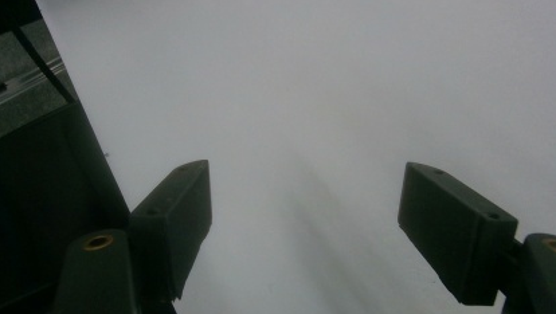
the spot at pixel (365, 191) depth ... 17.6 cm.
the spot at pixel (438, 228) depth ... 8.2 cm.
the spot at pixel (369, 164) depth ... 18.3 cm.
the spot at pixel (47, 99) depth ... 113.7 cm.
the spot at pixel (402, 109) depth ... 19.7 cm.
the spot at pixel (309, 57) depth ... 22.7 cm.
